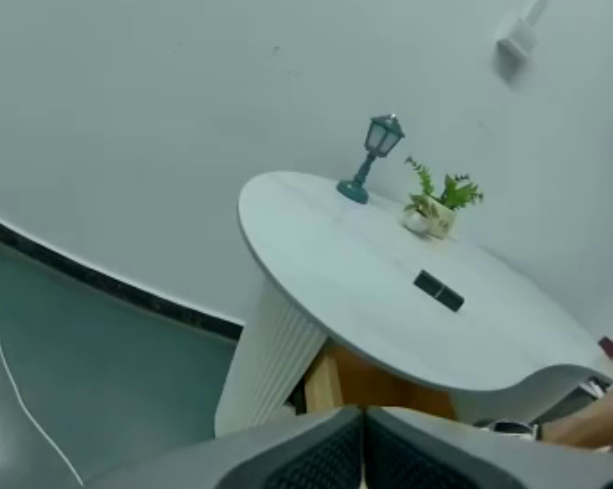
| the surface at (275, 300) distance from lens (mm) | 407 |
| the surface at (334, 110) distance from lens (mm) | 679 |
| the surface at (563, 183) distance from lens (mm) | 681 |
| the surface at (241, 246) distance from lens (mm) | 878 |
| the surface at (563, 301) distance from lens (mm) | 907 |
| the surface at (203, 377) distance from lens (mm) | 901 |
